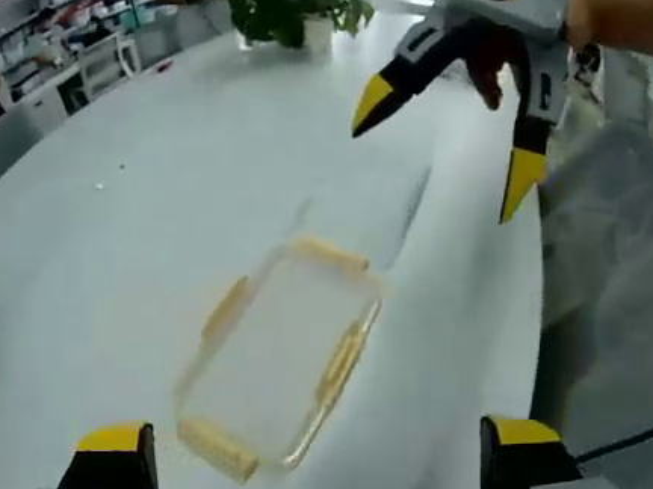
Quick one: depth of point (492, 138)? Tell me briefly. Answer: About 17.8 in.
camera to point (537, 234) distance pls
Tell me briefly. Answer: Looks like 12.2 in.
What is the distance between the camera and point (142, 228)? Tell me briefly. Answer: Somewhere near 13.0 in.
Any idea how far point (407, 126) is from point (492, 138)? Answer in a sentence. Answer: That's roughly 5.6 in.
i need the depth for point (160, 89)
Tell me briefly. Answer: 27.3 in, roughly.
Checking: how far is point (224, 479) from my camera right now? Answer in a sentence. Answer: The depth is 6.5 in.
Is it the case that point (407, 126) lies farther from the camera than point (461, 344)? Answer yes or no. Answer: yes
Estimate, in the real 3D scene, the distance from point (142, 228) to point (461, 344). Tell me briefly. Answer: Approximately 13.9 in.
